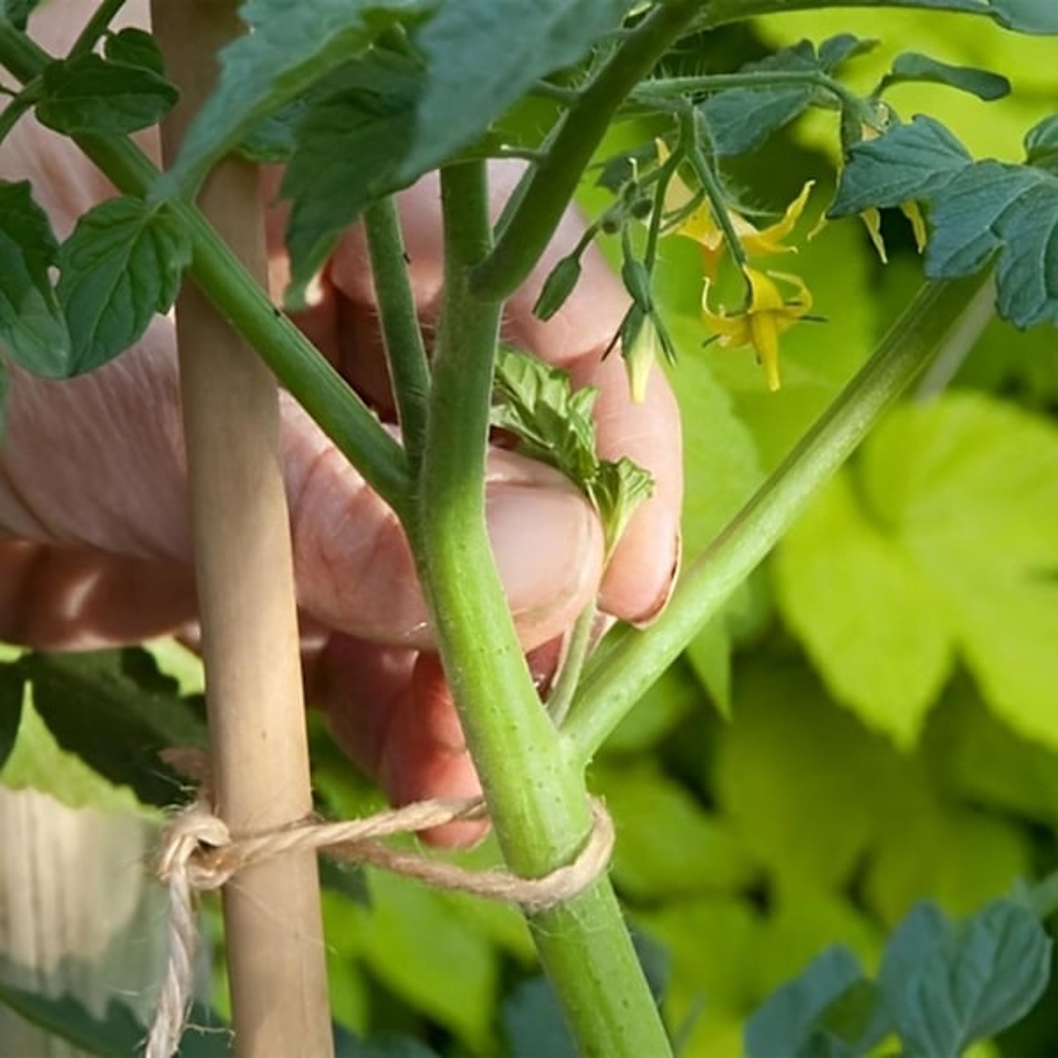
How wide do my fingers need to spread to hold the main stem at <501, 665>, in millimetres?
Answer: 14 millimetres.
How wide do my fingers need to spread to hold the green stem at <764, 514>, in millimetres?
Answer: 10 millimetres.
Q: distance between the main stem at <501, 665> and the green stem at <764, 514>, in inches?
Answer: 2.9 inches.
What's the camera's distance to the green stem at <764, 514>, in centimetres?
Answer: 50.9 centimetres.
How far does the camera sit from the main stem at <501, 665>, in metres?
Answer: 0.465 metres.
